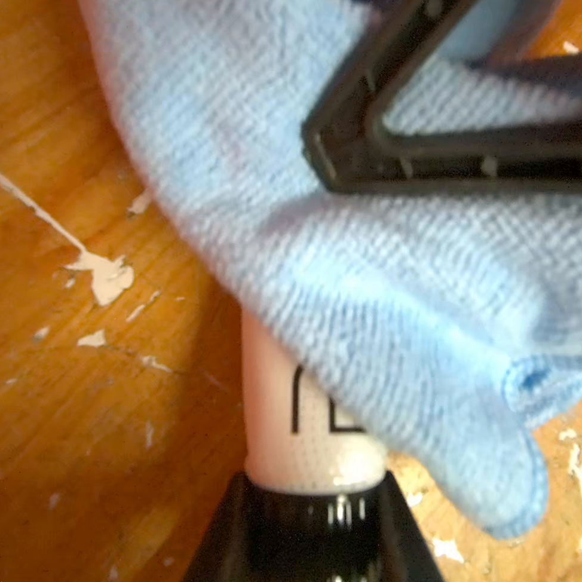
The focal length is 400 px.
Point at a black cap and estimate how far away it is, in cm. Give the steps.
Position in the image: (315, 536)
Endpoints: (248, 549), (378, 551)
Span in pixels = √((378 - 248)² + (551 - 549)²) = 130 px
True span ≈ 2.3 cm
Distance from the camera = focal length · true span / span in pixels = 400 · 2.3 / 130 = 7.1 cm
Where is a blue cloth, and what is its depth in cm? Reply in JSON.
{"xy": [458, 310], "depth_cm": 8.1}
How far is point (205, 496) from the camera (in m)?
0.095
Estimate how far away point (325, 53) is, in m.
0.072
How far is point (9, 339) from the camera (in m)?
0.088
